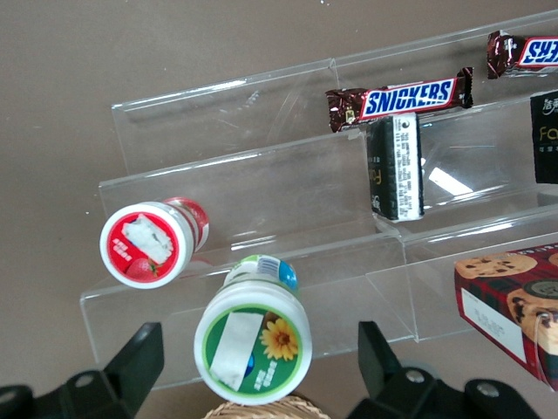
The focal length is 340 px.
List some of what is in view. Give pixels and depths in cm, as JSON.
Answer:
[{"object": "sunflower", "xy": [253, 342], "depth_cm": 15.1}]

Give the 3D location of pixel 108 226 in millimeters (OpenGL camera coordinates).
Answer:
(-108, -10, -206)

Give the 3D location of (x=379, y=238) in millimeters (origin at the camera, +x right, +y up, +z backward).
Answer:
(68, -20, -237)

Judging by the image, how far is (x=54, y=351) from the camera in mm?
393

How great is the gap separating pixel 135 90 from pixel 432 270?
0.34 metres

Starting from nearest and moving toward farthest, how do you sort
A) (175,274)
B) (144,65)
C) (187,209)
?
(175,274), (187,209), (144,65)

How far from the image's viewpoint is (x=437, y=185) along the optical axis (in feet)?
1.20

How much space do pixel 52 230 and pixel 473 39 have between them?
20.28 inches

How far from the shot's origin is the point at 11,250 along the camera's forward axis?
38.1cm

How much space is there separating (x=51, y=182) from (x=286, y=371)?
0.36 metres

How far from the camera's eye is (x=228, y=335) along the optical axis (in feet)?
0.49

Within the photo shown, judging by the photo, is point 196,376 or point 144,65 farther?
point 144,65

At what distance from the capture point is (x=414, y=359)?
39.8 cm

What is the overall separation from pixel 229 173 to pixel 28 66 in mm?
246

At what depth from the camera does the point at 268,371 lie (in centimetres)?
15.1

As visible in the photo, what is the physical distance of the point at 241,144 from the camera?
1.221 feet

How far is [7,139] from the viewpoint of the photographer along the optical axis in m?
0.37

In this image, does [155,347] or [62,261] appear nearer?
[155,347]
